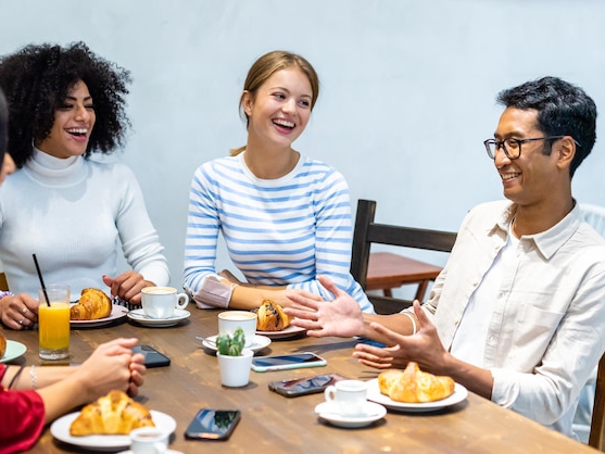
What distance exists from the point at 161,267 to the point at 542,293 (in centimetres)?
107

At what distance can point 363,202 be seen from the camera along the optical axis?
2.39 metres

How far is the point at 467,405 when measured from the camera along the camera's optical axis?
143 centimetres

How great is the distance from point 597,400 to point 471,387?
0.36 metres

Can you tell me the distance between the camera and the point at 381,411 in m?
1.34

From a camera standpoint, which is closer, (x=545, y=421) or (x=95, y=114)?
(x=545, y=421)

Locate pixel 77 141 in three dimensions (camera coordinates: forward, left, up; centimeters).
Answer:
(232, 62, 23)

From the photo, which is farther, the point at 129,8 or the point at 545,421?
the point at 129,8

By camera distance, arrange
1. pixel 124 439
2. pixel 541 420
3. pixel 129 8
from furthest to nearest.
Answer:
pixel 129 8 > pixel 541 420 > pixel 124 439

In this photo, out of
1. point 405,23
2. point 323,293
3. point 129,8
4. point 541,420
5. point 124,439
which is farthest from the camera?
point 405,23

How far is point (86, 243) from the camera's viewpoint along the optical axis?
7.47 ft

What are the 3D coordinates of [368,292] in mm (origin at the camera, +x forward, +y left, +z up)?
(3746, -293, -291)

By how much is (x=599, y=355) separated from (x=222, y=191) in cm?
109

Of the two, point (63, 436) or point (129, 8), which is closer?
point (63, 436)

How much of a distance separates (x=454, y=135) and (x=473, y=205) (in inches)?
13.8

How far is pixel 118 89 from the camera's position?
2.61 metres

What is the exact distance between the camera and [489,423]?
1348 millimetres

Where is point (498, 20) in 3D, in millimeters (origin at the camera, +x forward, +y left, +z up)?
(3847, -887, 939)

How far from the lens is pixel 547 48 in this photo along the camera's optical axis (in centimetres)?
391

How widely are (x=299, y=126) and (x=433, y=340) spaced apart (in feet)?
3.19

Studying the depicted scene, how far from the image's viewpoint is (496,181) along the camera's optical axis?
156 inches

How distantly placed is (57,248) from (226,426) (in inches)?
44.4

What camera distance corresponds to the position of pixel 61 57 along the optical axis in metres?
2.42
